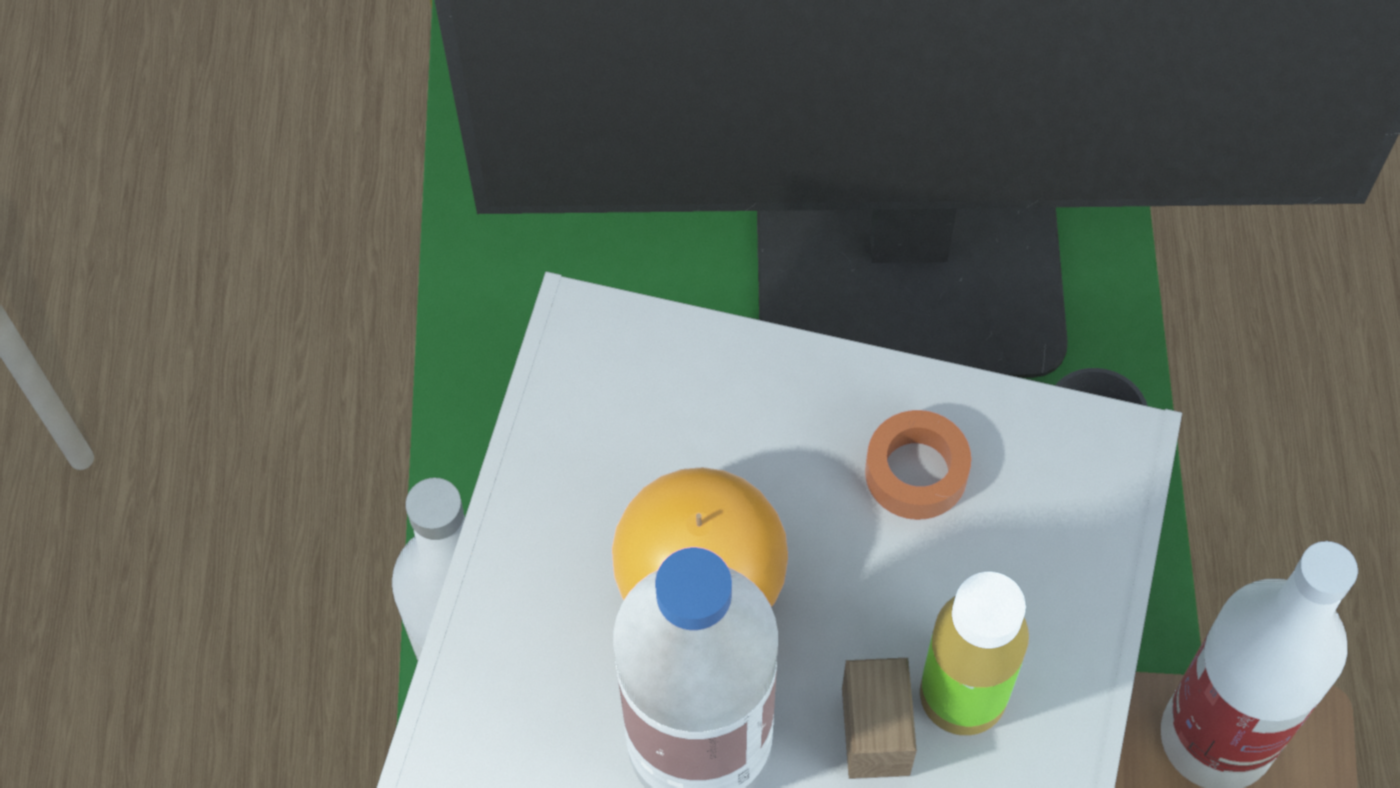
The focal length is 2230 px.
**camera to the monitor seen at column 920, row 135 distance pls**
Around 1.4 m.

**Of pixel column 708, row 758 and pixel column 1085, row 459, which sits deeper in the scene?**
That would be pixel column 1085, row 459.

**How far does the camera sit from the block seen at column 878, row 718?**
Roughly 1.0 m from the viewpoint.

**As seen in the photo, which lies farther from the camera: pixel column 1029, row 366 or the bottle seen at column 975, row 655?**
Pixel column 1029, row 366 is deeper.

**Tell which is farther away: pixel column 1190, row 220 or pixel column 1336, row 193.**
That's pixel column 1190, row 220.

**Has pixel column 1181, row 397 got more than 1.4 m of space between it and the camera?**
Yes.

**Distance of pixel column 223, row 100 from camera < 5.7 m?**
Yes.

